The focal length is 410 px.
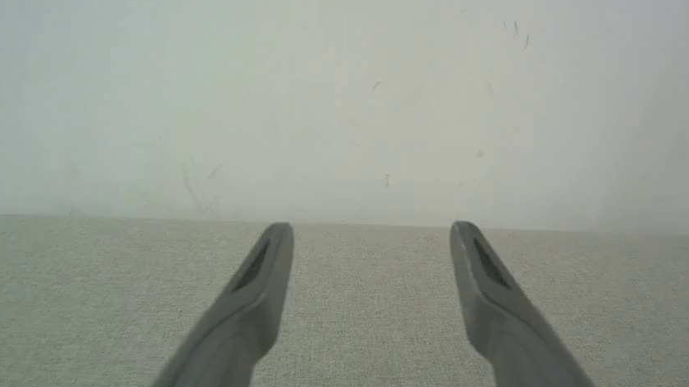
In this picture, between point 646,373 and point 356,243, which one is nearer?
point 646,373

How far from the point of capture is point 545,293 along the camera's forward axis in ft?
1.041

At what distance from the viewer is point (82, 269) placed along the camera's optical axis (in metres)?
0.329

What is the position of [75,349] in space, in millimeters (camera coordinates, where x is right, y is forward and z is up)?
(-156, 252, -91)

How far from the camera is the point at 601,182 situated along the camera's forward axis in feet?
1.883

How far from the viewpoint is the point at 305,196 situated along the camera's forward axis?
1.874 ft

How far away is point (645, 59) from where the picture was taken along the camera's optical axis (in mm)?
487

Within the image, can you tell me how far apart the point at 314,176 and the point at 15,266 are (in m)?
0.320

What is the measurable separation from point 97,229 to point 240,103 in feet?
0.677

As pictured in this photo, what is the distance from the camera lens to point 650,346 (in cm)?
26.5

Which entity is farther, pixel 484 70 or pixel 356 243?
pixel 484 70

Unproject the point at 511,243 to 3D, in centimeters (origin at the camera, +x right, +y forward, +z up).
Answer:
(16.4, 38.8, -5.0)

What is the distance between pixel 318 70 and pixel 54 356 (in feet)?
1.202

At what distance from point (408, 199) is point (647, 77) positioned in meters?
0.367

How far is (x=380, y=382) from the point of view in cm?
24.0

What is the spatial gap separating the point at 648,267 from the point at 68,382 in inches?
17.69

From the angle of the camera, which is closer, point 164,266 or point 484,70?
point 164,266

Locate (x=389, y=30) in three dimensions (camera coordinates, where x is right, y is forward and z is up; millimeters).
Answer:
(52, 465, 192)

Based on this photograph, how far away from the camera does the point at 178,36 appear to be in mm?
463

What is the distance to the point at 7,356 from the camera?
0.246 meters

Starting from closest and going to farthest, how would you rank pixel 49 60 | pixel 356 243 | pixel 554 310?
pixel 554 310, pixel 356 243, pixel 49 60

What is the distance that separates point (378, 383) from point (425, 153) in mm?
359

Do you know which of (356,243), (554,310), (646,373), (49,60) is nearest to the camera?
(646,373)
